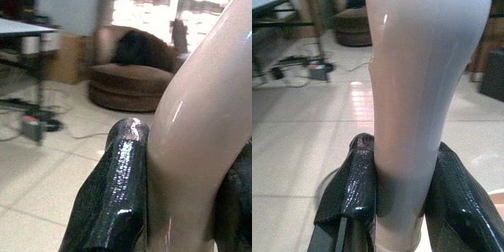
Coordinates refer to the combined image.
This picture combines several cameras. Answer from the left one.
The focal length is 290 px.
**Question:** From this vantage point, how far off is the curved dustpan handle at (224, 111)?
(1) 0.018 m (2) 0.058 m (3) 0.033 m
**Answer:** (2) 0.058 m

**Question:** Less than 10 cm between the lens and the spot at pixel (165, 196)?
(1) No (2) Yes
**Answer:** (2) Yes

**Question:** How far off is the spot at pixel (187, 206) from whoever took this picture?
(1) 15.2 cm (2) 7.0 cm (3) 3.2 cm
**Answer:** (2) 7.0 cm

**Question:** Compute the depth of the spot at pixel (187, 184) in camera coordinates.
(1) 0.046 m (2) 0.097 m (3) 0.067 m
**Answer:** (3) 0.067 m

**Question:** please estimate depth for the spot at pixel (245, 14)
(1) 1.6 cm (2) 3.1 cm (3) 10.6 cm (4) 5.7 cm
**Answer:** (4) 5.7 cm

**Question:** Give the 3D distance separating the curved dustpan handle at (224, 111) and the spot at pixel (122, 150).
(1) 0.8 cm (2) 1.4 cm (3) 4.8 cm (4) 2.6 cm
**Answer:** (4) 2.6 cm

